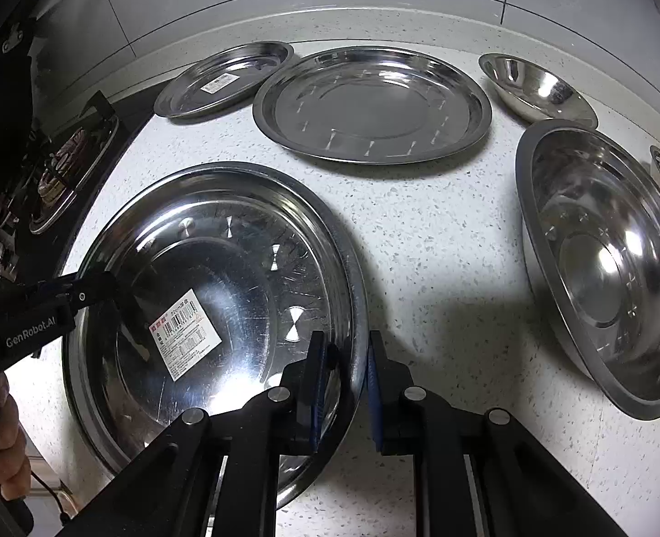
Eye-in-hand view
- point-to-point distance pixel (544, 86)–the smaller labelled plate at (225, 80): 34.8 cm
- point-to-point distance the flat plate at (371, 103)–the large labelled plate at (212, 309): 19.1 cm
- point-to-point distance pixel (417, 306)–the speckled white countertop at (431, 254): 3.0 cm
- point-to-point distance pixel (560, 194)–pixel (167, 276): 26.2 cm
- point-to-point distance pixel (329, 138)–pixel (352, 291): 12.0 cm
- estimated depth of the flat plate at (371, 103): 19.7 cm
